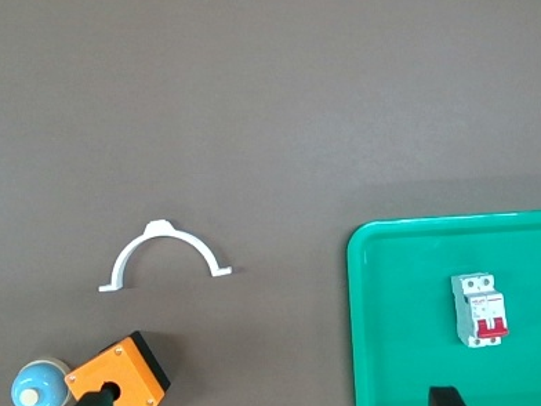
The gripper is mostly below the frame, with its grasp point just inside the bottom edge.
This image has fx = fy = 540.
1. how far forward along the tool axis is the orange box at [127, 368] relative to the finger tips
Measure in centimetres.
approximately 38.1 cm
2. quick check: the orange box at [127, 368] left or right of the tool tip
left
